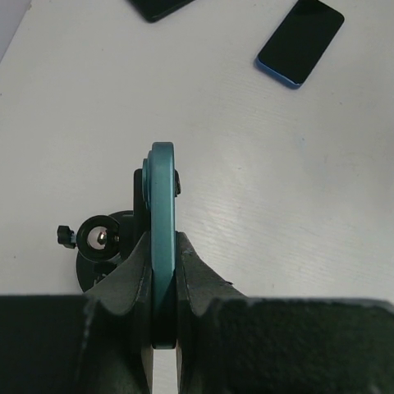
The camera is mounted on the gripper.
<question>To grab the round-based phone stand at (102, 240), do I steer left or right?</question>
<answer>Left</answer>
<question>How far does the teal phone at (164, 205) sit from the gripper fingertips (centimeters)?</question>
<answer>4.5 cm</answer>
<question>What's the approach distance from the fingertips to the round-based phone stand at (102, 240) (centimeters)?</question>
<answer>1.8 cm</answer>
